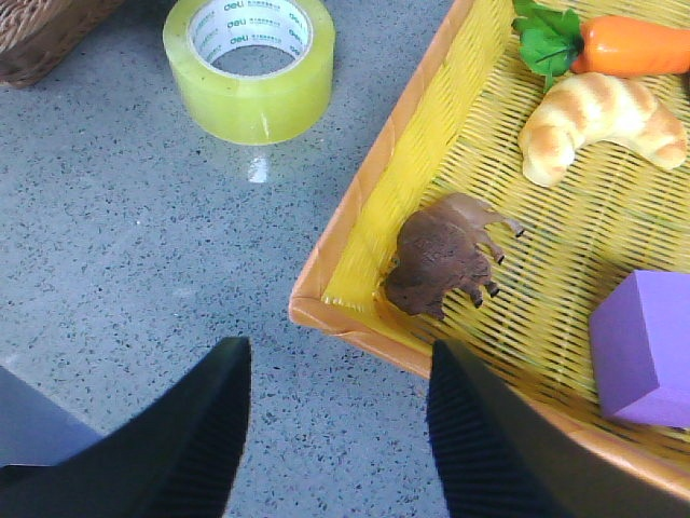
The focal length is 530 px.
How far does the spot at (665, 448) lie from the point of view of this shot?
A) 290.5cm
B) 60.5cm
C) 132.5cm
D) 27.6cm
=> D
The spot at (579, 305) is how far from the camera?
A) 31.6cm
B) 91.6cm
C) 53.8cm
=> A
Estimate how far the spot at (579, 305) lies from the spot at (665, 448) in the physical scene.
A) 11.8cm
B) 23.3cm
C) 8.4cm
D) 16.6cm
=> C
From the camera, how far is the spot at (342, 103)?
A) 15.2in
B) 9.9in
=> A
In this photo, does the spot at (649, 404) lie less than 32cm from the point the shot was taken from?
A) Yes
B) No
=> A
